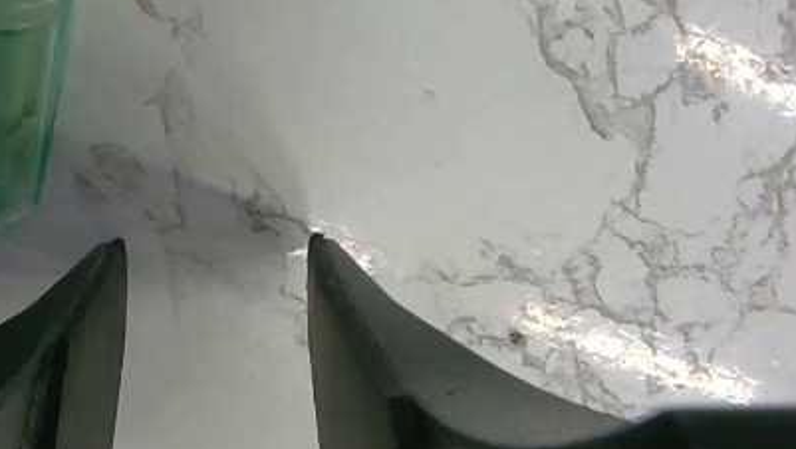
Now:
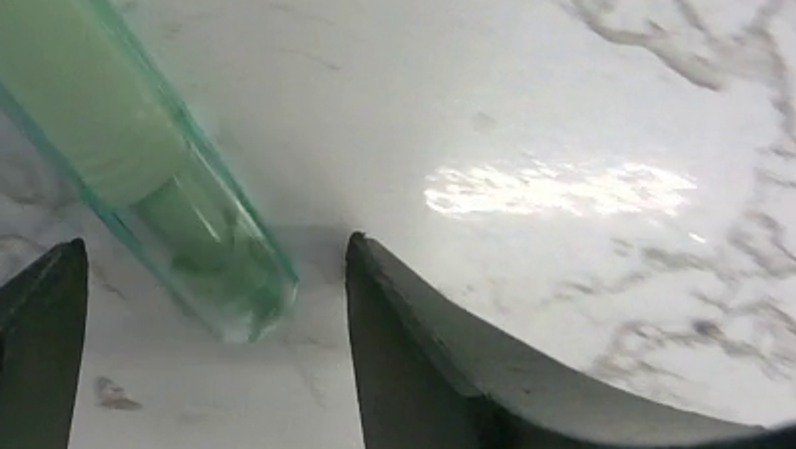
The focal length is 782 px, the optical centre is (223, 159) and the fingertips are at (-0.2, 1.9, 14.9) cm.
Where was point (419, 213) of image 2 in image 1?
[342, 163]
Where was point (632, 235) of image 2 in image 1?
[496, 240]
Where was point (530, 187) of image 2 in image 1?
[438, 171]
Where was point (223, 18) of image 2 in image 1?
out of view
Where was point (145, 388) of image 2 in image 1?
[3, 261]
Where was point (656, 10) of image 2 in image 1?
[590, 54]
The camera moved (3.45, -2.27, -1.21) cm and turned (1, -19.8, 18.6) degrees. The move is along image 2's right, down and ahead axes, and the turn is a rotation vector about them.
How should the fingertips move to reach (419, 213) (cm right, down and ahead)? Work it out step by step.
Match in image 1: (342, 163)
Lens distortion: small
Without the rotation = (342, 163) rotated by (-1, 19.8, -18.6) degrees = (638, 88)
Shift in x = 638 - 419 = 219 px
Pixels from centre = 638 - 223 = 415 px
Depth = (focal length * move right - pixels from centre * move ahead) / shift = (782 * 3.45 - 415 * (-1.21)) / 219 = (2697.9 - (-502.15)) / 219 = 3200.05 / 219 = 14.6 cm
Right of the camera = (x - centre x) * depth / focal length = (419 - 223) * 14.6 / 782 = 3.7 cm
Down from the camera = (y - centre y) * depth / focal length = (213 - 159) * 14.6 / 782 = 1.0 cm
Offset = (right, down, depth) - fingertips = (3.7, 1.0, 14.6) - (-0.2, 1.9, 14.9) = (3.9, -0.9, -0.3) cm
Would closing now pinch that exact spot? maybe
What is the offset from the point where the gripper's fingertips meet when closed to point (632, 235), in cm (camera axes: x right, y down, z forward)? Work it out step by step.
Match in image 1: (496, 240)
Lens distortion: small
Without the rotation = (496, 240) rotated by (-1, 19.8, -18.6) degrees = (871, 111)
Shift in x = 871 - 632 = 239 px
Pixels from centre = 871 - 223 = 648 px
Depth = (focal length * move right - pixels from centre * move ahead) / shift = (782 * 3.45 - 648 * (-1.21)) / 239 = (2697.9 - (-784.08)) / 239 = 3481.98 / 239 = 14.6 cm
Right of the camera = (x - centre x) * depth / focal length = (632 - 223) * 14.6 / 782 = 7.6 cm
Down from the camera = (y - centre y) * depth / focal length = (235 - 159) * 14.6 / 782 = 1.4 cm
Offset = (right, down, depth) - fingertips = (7.6, 1.4, 14.6) - (-0.2, 1.9, 14.9) = (7.8, -0.5, -0.3) cm
Would closing now pinch that exact spot? no
